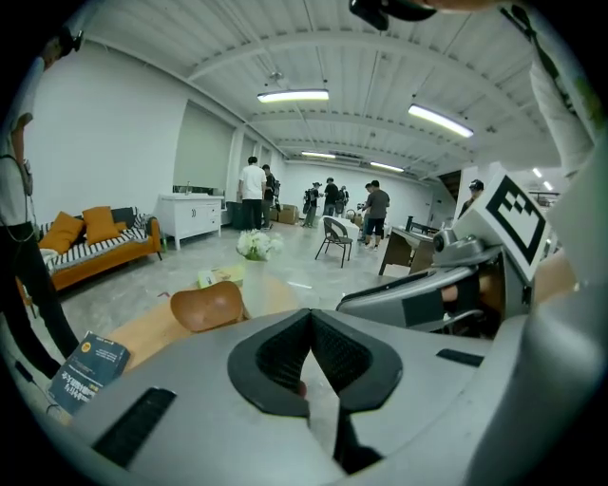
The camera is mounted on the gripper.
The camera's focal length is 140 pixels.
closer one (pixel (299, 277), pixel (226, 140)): pixel (299, 277)
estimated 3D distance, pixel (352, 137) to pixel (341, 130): 1.4ft
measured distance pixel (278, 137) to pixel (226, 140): 5.9ft
